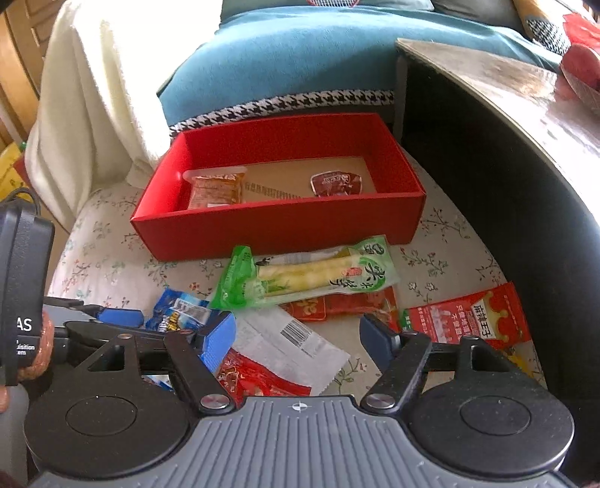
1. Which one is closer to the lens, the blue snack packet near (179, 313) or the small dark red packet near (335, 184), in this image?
blue snack packet
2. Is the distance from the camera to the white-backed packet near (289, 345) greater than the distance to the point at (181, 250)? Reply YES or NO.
NO.
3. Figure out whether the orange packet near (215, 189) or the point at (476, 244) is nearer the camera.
point at (476, 244)
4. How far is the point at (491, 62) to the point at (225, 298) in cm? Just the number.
45.8
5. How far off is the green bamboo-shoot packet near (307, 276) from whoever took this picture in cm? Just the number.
24.0
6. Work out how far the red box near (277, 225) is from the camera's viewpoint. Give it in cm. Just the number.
25.1
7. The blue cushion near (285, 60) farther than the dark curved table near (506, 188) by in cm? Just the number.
10.7
